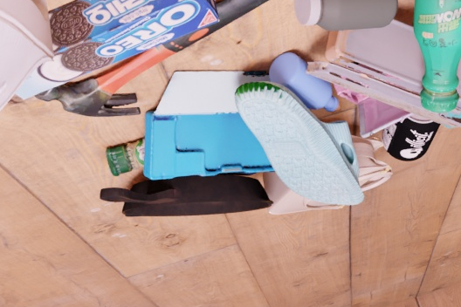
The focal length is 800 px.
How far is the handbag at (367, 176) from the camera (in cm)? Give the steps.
Opposite edges: (268, 211), (386, 162)
Real size across the view ≈ 20.8 cm
Apparent size = √((386 − 268)² + (211 − 162)²) = 128 px
Depth = focal length × real size / apparent size = 800 × 20.8 / 128 = 130.0 cm
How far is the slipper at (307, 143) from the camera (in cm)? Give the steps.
Opposite edges: (268, 81), (345, 206)
Real size across the view ≈ 19.6 cm
Apparent size = √((345 − 268)² + (206 − 81)²) = 147 px
Depth = focal length × real size / apparent size = 800 × 19.6 / 147 = 106.7 cm
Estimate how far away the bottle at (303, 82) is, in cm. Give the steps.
Opposite edges: (273, 60), (338, 106)
Real size across the view ≈ 10.5 cm
Apparent size = √((338 − 273)² + (106 − 60)²) = 80 px
Depth = focal length × real size / apparent size = 800 × 10.5 / 80 = 105.0 cm
